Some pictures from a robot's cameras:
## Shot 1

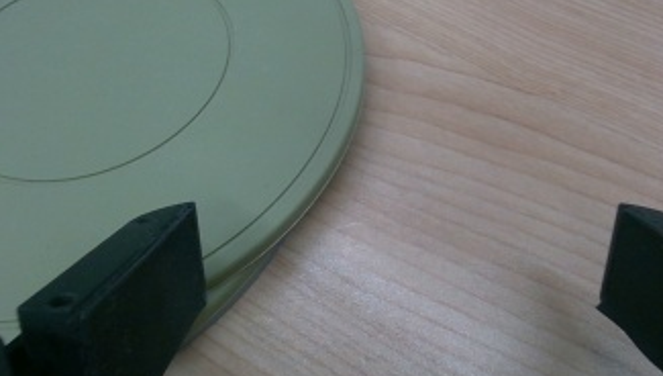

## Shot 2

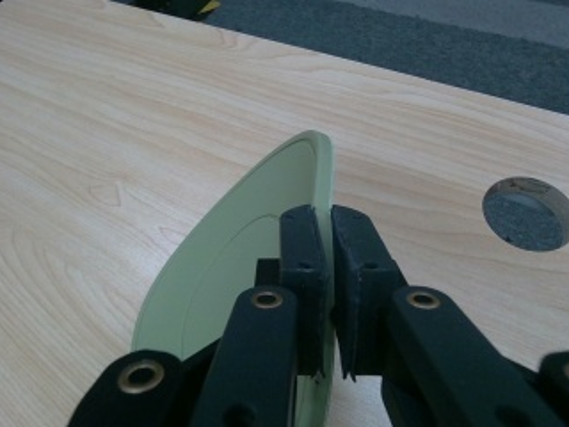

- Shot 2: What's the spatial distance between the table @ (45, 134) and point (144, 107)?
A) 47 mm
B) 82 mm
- B) 82 mm
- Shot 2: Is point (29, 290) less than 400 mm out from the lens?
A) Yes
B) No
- A) Yes
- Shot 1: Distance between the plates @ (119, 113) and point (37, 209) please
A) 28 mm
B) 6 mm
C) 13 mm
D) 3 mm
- A) 28 mm
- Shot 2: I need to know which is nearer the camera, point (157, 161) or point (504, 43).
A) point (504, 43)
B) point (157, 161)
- B) point (157, 161)
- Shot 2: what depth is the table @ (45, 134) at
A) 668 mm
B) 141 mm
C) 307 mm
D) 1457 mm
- C) 307 mm
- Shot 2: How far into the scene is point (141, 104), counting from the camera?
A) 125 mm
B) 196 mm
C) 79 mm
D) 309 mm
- D) 309 mm
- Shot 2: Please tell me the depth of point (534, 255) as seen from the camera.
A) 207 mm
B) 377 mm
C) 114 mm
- A) 207 mm
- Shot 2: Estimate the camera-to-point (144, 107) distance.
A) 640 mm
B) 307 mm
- B) 307 mm
